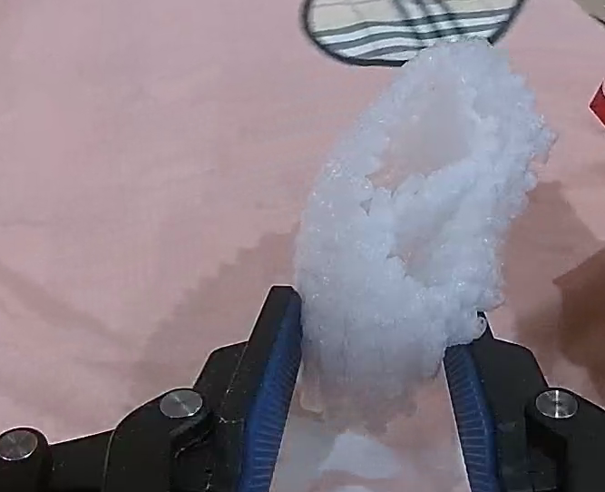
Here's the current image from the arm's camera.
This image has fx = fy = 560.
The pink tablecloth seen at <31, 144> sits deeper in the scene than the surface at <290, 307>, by twelve centimetres.
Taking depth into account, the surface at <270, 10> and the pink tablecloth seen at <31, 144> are fourteen centimetres apart.
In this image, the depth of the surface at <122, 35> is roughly twenty-seven centimetres.
